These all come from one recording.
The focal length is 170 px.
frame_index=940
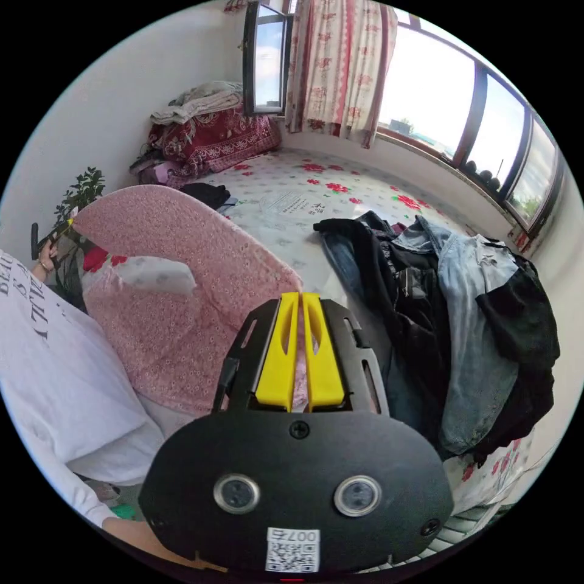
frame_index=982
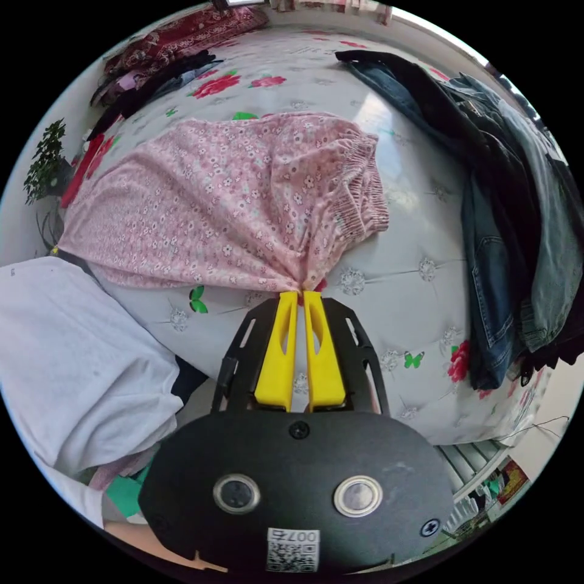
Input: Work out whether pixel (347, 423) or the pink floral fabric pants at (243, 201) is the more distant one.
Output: The pink floral fabric pants at (243, 201)
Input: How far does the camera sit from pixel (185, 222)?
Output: 18.0 cm
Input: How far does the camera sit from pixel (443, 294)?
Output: 18.1 cm
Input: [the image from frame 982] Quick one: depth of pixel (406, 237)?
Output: 17.9 cm
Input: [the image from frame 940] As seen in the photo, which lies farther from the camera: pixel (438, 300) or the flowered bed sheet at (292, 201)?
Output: The flowered bed sheet at (292, 201)
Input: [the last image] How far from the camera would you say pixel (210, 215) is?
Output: 17.0 cm
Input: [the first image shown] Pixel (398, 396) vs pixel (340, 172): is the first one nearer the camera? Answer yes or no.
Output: Yes
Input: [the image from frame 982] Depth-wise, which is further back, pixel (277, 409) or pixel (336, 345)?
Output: Pixel (336, 345)
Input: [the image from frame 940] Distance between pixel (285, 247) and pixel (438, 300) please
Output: 46.5 cm
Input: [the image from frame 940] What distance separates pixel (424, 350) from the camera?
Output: 26.4 cm
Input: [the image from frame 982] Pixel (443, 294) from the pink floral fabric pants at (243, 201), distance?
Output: 28.4 cm
